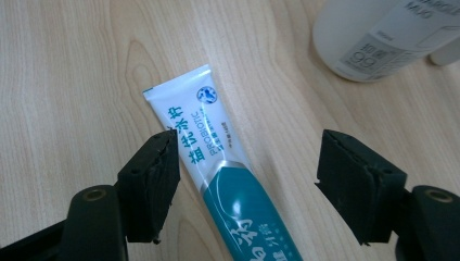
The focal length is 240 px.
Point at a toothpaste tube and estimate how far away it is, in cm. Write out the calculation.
Location: (184, 100)
Endpoints: (196, 187), (248, 162)
Size in the image = √((248 − 196)² + (187 − 162)²) = 58 px
Actual size ≈ 3.3 cm
Depth = focal length × actual size ÷ size in the image = 240 × 3.3 ÷ 58 = 13.7 cm
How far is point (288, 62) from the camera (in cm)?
17.0
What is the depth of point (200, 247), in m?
0.139
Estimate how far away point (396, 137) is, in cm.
16.3
